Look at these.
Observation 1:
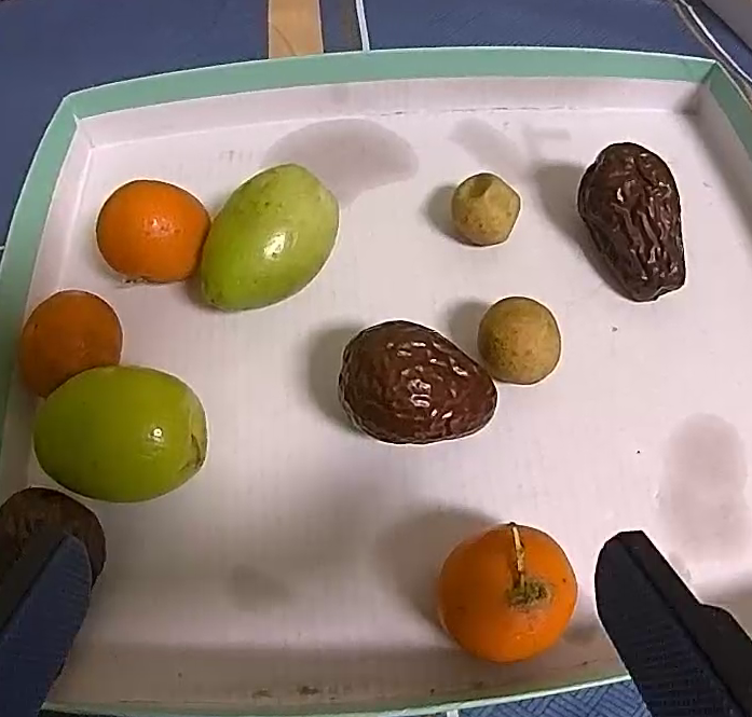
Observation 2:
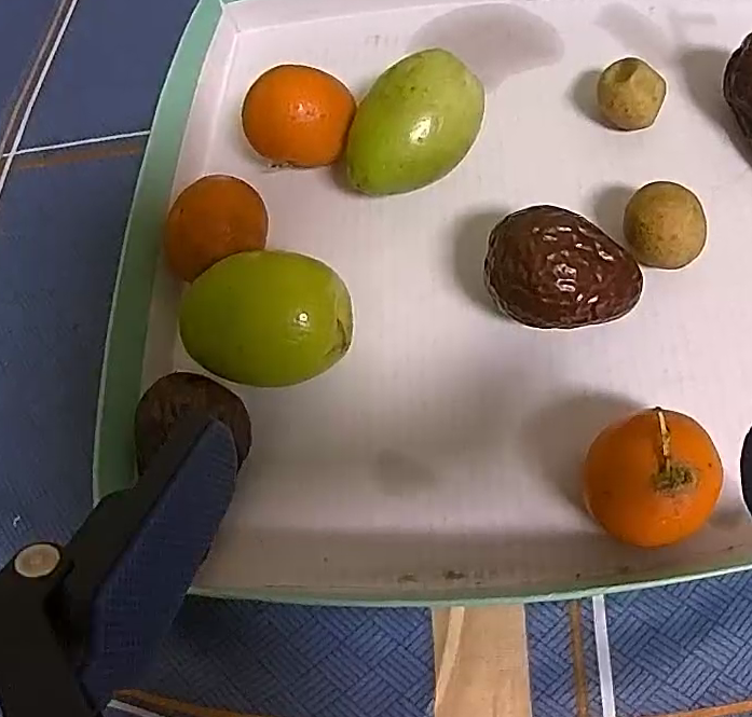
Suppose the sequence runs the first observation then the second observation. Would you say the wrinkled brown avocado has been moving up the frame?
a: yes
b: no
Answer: a: yes
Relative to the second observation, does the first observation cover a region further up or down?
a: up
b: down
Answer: a: up
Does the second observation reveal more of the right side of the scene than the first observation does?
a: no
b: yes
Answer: a: no
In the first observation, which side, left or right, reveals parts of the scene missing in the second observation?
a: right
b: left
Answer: a: right
